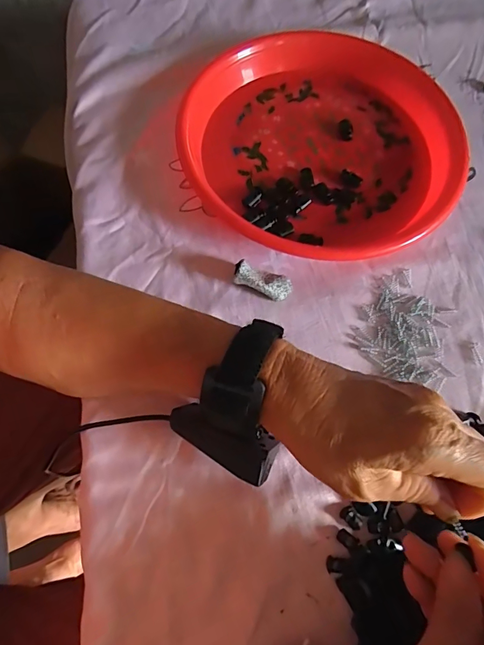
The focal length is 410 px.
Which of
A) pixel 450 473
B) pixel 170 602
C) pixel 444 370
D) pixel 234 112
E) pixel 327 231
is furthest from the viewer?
pixel 234 112

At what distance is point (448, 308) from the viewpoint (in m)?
0.337

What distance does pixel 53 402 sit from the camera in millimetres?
372

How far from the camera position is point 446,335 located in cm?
32.8

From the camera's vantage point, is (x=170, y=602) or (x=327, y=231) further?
(x=327, y=231)

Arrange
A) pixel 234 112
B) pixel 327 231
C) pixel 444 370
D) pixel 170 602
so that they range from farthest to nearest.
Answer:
pixel 234 112 > pixel 327 231 > pixel 444 370 > pixel 170 602

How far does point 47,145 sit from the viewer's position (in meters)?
0.702

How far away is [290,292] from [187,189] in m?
0.136

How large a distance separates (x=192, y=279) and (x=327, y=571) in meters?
0.231

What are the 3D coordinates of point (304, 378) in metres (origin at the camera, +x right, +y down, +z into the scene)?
(0.034, 0.030, 0.223)

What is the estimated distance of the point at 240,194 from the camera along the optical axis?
1.206 ft

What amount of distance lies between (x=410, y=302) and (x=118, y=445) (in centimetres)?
25.3

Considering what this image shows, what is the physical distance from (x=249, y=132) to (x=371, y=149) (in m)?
0.117

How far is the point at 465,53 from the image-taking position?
0.439 m

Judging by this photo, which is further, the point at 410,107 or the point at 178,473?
the point at 410,107

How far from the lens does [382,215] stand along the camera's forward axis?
0.364 meters

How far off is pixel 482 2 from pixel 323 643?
0.654 m

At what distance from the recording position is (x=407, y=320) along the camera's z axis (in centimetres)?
32.9

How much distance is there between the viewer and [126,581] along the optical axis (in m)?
0.259

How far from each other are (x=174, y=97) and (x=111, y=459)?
13.11 inches

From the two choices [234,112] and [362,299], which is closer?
[362,299]

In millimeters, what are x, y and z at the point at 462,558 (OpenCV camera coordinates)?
(121, 130, 224)

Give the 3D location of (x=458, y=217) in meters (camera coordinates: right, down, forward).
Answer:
(0.195, -0.094, 0.366)
